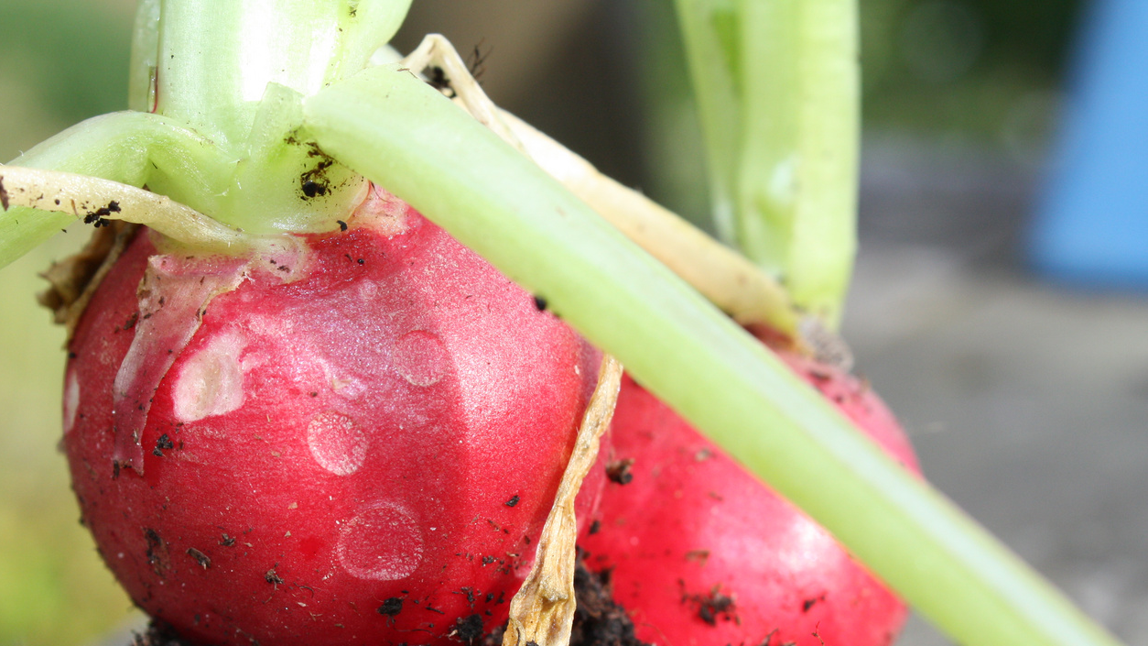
How far does the camera sit from the red radish @ (322, 447)? (Unit: centimetres) Format: JSON Answer: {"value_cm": 8.8}
